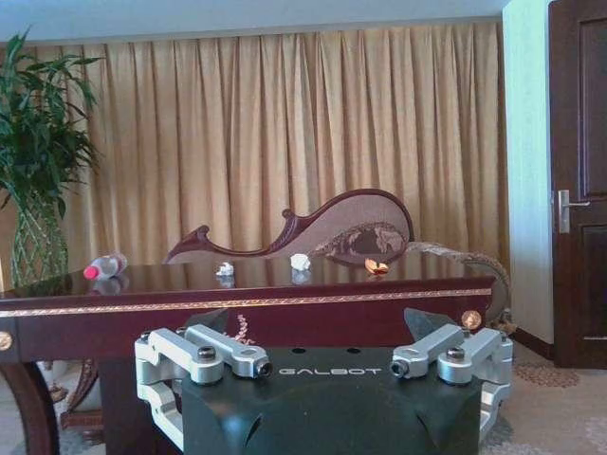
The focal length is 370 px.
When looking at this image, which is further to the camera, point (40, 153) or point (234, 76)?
point (234, 76)

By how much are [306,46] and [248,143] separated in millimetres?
891

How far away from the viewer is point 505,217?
2.971 metres

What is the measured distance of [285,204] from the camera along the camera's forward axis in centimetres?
292.1

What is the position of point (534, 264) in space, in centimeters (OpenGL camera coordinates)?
(144.7, -21.8, -227.0)

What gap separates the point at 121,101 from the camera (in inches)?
114.48

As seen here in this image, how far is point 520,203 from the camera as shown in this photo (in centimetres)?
239.6

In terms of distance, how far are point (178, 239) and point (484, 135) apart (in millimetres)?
2575

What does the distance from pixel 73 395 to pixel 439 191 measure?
272.4cm

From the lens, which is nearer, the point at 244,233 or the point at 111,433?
the point at 111,433

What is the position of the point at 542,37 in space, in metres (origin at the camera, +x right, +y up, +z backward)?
(1.375, 1.088, -2.080)

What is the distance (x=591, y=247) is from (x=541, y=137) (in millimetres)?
675

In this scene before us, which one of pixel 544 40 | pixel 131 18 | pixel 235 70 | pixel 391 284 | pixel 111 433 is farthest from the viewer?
pixel 235 70

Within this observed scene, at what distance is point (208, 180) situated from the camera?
9.703 ft

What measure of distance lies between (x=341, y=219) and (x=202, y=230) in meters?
0.913

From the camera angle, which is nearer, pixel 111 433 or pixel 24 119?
pixel 111 433

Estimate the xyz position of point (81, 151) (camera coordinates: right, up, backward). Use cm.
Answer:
(-156.3, 56.2, -263.5)

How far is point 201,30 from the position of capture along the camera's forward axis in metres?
2.695

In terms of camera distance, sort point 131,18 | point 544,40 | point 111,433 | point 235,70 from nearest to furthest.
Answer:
point 111,433
point 544,40
point 131,18
point 235,70

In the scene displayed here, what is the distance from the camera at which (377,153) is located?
2.962 meters

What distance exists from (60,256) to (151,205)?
2.544 ft

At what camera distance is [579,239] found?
2015 millimetres

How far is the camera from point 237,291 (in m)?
0.831
